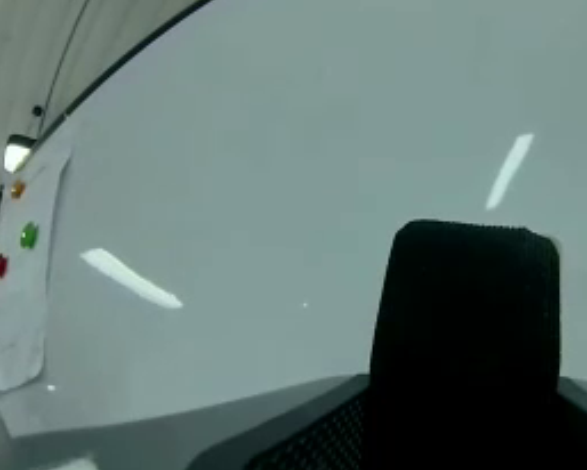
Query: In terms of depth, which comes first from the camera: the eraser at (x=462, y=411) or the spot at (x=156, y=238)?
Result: eraser at (x=462, y=411)
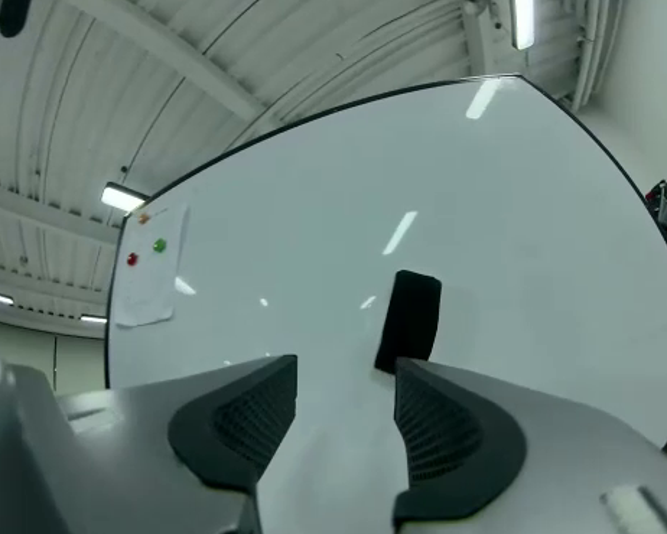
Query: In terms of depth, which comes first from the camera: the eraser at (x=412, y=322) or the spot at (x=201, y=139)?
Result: eraser at (x=412, y=322)
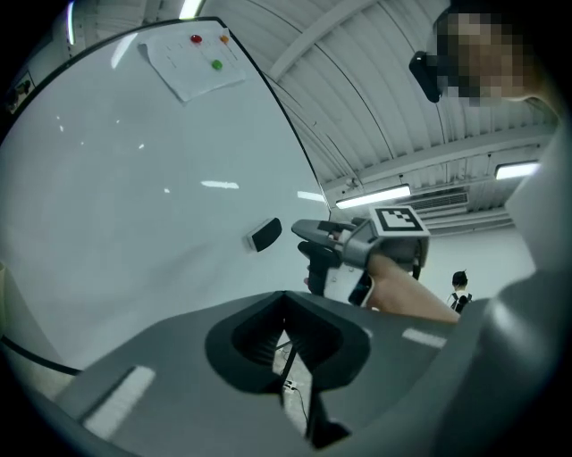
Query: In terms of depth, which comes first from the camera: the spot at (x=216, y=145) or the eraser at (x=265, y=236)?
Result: spot at (x=216, y=145)
